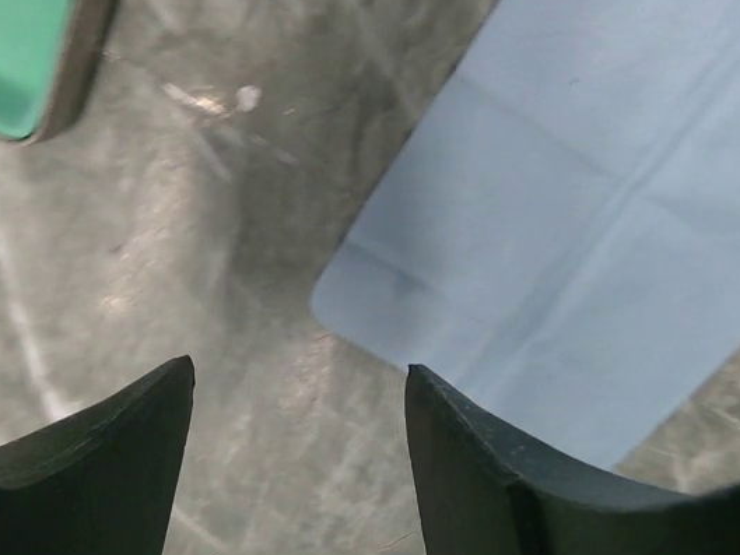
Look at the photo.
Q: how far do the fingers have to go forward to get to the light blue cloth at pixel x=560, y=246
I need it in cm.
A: 4.1 centimetres
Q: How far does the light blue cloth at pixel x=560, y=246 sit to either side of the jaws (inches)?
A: 3.1 inches to the right
